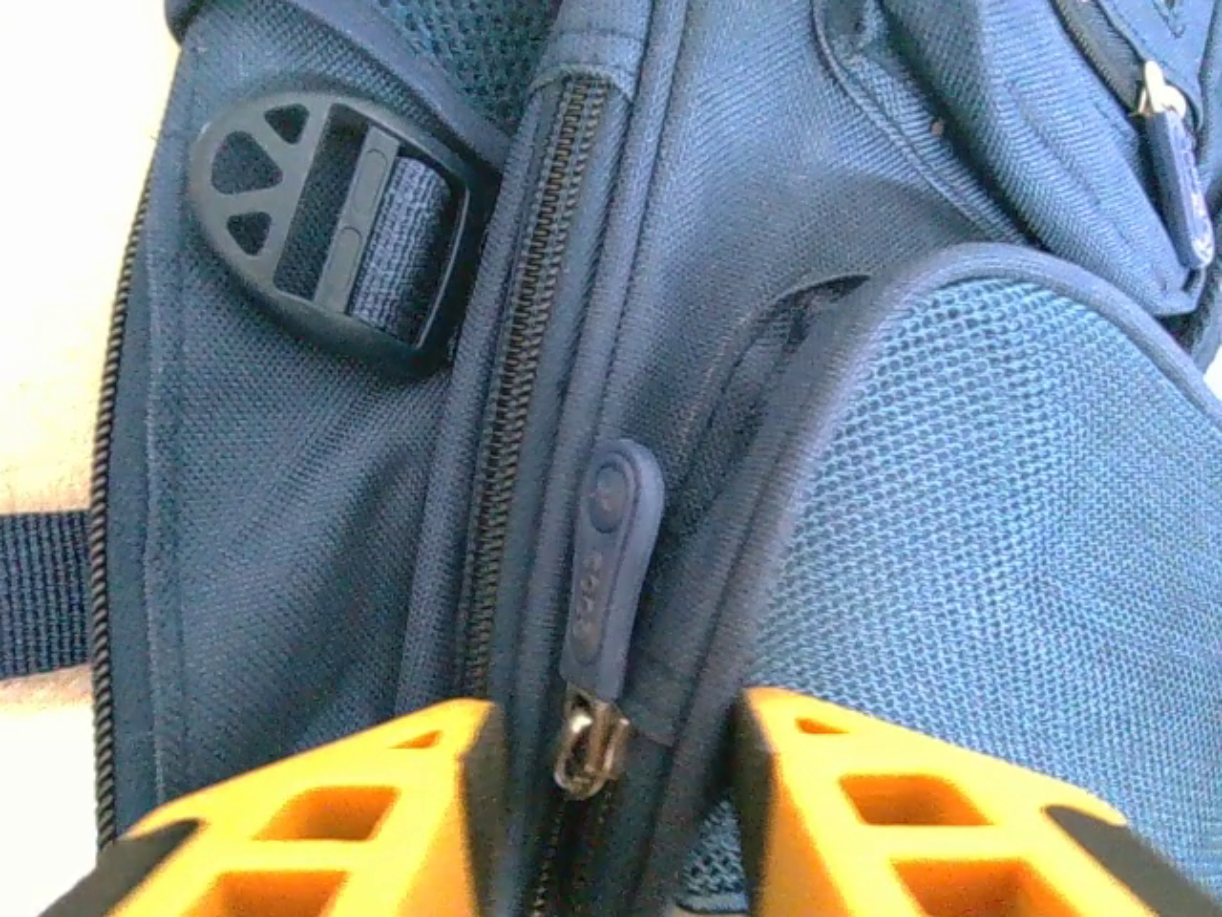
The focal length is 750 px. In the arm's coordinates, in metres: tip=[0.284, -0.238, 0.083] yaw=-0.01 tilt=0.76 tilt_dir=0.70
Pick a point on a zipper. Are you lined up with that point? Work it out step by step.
Zipper: at (583, 96)
Where the gripper would land, going straight down: (609, 725)
Gap right in the picture: about -0.001 m
Gap up in the picture: about 0.082 m
Picture right, in the arm's axes = (cos(yaw), sin(yaw)) = (cos(-0.01), sin(-0.01)) = (1.000, -0.010)
Picture up, in the arm's axes = (-sin(yaw), cos(yaw)) = (0.010, 1.000)
Move = gap right * picture right + gap up * picture up = -0.001 * (1.000, -0.010) + 0.082 * (0.010, 1.000) = (0.000, 0.082) m
Target = tip + move = (0.284, -0.238) + (0.000, 0.082) = (0.284, -0.156) m
Distance to move = sqrt(0.000^2 + 0.082^2) = 0.082 m
Lined up (within 0.02 m)? 0.082 >= 0.02, so no
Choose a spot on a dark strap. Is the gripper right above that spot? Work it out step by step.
Dark strap: at (44, 545)
Where the gripper would land, going straight down: (609, 725)
Gap right in the picture: about -0.060 m
Gap up in the picture: about 0.020 m
Picture right, in the arm's axes = (cos(yaw), sin(yaw)) = (cos(-0.01), sin(-0.01)) = (1.000, -0.010)
Picture up, in the arm's axes = (-sin(yaw), cos(yaw)) = (0.010, 1.000)
Move = gap right * picture right + gap up * picture up = -0.060 * (1.000, -0.010) + 0.020 * (0.010, 1.000) = (-0.060, 0.021) m
Target = tip + move = (0.284, -0.238) + (-0.060, 0.021) = (0.224, -0.217) m
Distance to move = sqrt((-0.060)^2 + 0.021^2) = 0.064 m
Lined up (within 0.02 m)? 0.064 >= 0.02, so no
